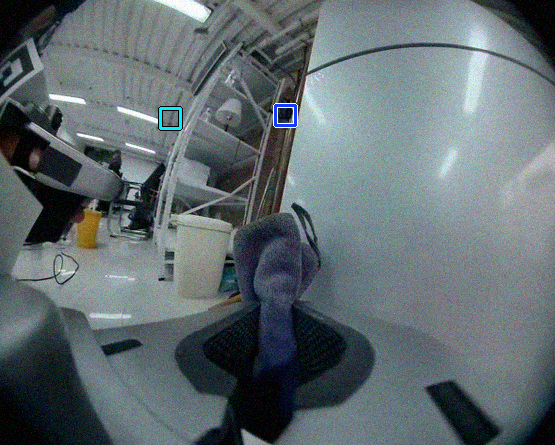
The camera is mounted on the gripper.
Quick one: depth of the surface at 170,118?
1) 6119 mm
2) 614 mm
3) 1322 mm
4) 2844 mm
4) 2844 mm
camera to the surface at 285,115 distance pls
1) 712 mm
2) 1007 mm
1) 712 mm
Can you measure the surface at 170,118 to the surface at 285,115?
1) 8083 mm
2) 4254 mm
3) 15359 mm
2) 4254 mm
